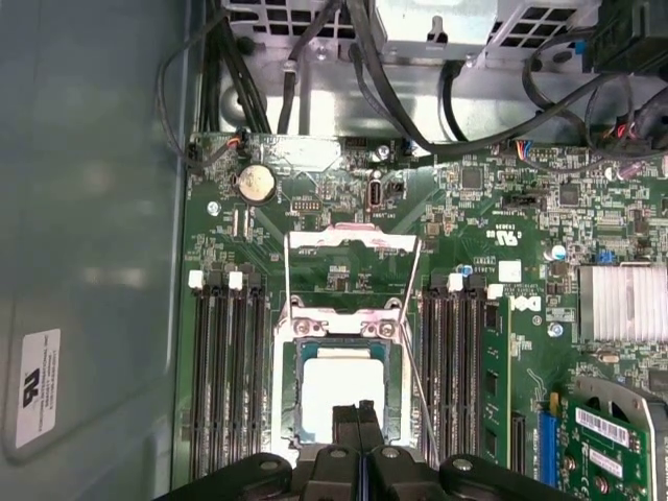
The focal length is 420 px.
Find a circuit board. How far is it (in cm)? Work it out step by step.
Position in the image: (499, 223)
Endpoints: (181, 311), (577, 311)
Apparent size = 577 - 181 = 396 px
Actual size ≈ 22.4 cm
Distance = focal length * actual size / apparent size = 420 * 22.4 / 396 = 23.8 cm
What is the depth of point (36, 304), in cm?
11.4
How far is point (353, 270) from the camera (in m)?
0.23
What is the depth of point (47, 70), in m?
0.12
